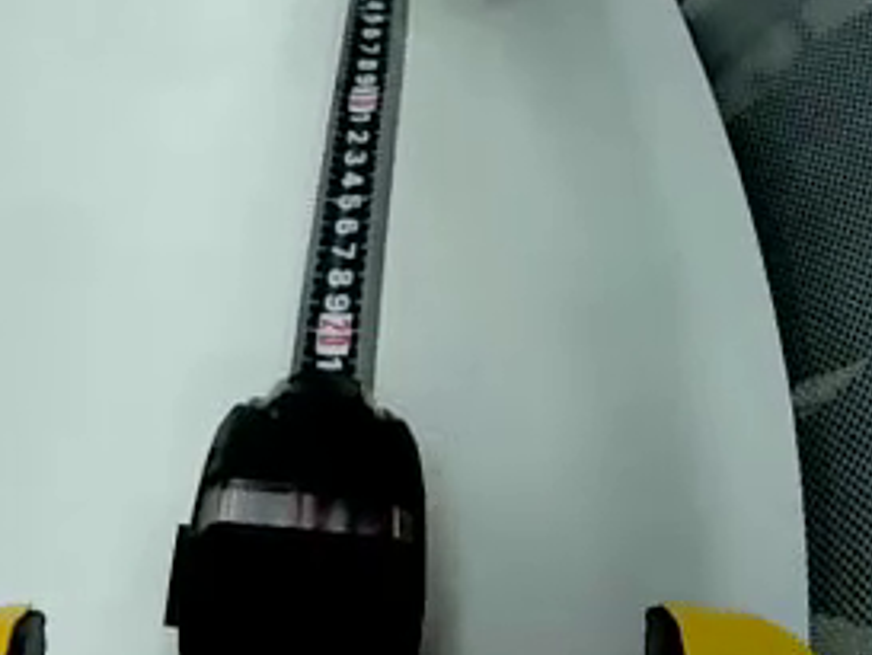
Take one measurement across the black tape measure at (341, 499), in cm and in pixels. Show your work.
Actual size ~ 3.9 cm
Edge pixels: (195, 496), (422, 502)
Size in pixels = sqrt((422 - 195)**2 + (502 - 496)**2) = 227 px
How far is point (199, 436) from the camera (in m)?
0.203
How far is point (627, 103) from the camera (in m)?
0.292
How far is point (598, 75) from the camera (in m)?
0.299
